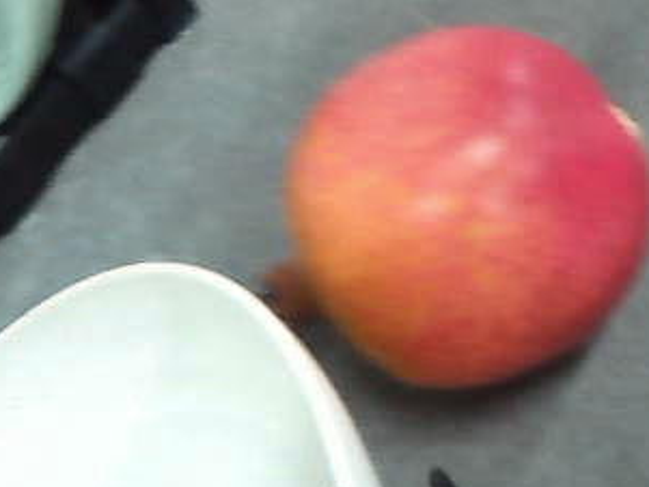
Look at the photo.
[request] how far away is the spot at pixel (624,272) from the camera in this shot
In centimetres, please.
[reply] 19.8 cm.
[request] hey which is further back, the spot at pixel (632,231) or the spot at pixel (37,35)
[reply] The spot at pixel (37,35).
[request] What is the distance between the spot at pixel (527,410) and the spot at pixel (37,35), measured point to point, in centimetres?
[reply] 17.7 cm.
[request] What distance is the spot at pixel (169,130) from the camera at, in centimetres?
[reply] 33.7 cm.
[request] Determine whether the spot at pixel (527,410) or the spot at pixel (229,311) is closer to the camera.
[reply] The spot at pixel (229,311).
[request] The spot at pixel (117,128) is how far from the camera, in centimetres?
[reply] 34.8 cm.
